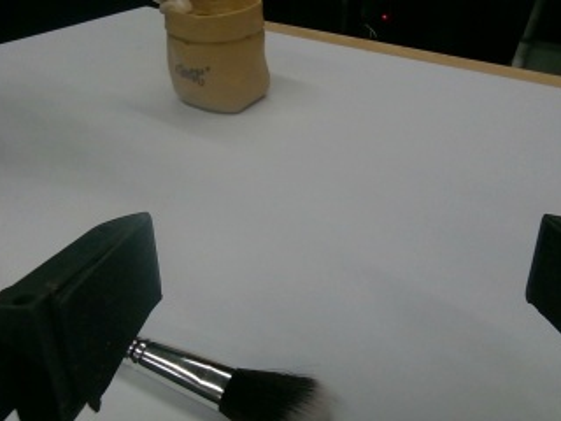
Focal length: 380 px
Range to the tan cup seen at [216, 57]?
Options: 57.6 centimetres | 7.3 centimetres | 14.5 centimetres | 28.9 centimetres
28.9 centimetres
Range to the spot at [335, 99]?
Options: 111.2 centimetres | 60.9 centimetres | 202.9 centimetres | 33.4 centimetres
33.4 centimetres
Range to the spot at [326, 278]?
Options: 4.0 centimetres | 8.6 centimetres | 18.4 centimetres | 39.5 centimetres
18.4 centimetres
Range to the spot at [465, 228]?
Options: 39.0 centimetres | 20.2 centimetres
20.2 centimetres
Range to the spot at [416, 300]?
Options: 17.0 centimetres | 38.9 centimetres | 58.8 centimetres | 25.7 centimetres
17.0 centimetres
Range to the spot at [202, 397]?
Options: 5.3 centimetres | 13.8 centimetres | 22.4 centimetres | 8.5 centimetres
13.8 centimetres
